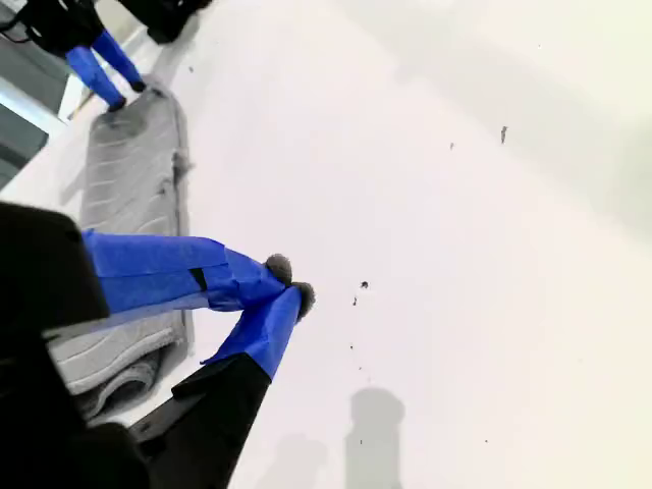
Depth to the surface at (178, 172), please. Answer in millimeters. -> 340 mm
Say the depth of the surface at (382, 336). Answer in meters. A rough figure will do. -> 0.18 m
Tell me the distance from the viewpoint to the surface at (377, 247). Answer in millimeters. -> 201 mm
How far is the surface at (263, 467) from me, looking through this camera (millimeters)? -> 184 mm
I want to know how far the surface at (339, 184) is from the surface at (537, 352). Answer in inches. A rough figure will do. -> 5 in
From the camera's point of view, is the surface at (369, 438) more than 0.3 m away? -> no
